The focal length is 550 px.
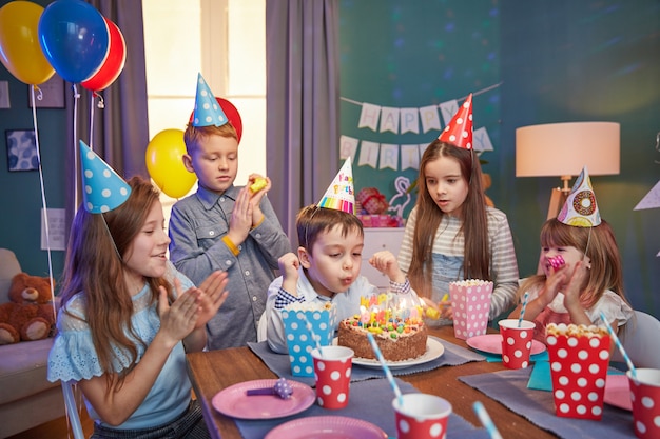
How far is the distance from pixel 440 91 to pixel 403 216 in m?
1.15

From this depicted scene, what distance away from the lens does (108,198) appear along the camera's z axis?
1.49 m

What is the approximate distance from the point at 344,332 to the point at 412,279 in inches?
32.0

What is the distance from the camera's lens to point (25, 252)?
13.5ft

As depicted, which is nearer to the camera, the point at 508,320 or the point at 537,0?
the point at 508,320

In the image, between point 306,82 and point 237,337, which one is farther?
point 306,82

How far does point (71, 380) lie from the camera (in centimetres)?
147

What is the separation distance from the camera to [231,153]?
2178mm

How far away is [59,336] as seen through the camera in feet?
4.75

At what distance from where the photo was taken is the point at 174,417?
1591mm

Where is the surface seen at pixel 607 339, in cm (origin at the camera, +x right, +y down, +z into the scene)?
(51, 22, 101)

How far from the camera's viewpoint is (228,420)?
107 cm

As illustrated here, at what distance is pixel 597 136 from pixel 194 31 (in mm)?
3076

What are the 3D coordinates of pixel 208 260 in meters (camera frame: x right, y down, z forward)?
(-0.46, 0.16, 2.10)

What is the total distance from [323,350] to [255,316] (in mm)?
1140

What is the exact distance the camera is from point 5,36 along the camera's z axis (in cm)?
256

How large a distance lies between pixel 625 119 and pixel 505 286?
7.66 ft

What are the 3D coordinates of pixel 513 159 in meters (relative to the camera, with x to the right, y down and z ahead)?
(1.59, -0.52, 4.76)

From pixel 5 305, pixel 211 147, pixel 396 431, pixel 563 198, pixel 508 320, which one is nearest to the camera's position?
pixel 396 431

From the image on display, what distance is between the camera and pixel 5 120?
4.04 metres

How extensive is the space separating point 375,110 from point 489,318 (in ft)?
10.1

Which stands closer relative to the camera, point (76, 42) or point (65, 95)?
point (76, 42)

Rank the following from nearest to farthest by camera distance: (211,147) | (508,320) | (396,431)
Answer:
(396,431) → (508,320) → (211,147)
